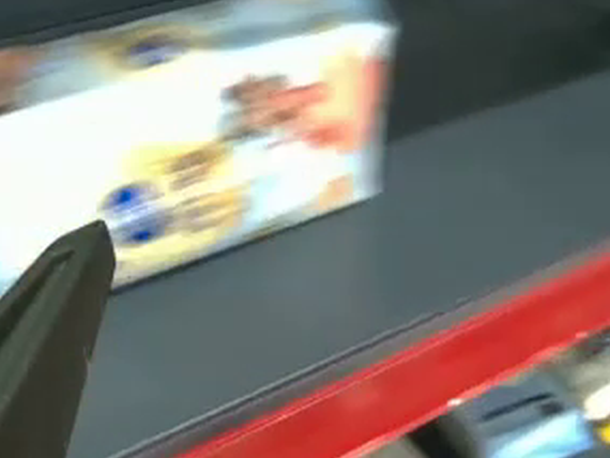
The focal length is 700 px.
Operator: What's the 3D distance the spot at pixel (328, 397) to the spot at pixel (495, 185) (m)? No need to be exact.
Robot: 0.17 metres
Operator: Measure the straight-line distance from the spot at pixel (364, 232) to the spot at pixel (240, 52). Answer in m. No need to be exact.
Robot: 0.12 metres
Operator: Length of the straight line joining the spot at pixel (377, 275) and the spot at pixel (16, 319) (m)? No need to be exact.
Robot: 0.26 metres
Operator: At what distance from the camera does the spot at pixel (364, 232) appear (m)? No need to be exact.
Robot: 0.38 metres
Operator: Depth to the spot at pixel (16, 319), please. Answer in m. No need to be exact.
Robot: 0.10 metres
